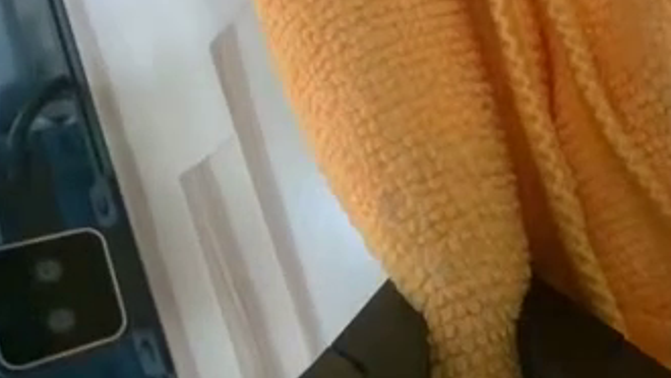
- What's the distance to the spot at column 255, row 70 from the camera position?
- 156 mm
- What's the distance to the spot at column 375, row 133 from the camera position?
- 85 mm
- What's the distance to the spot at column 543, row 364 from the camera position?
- 71 mm
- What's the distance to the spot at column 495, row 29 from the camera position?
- 90 mm
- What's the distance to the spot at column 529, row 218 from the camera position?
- 89 mm
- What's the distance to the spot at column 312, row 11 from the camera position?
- 88 mm
